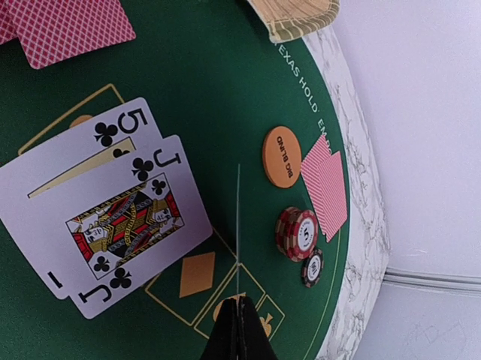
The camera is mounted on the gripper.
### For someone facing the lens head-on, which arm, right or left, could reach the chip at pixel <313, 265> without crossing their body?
left

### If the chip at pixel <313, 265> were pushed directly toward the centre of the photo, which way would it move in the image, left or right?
left

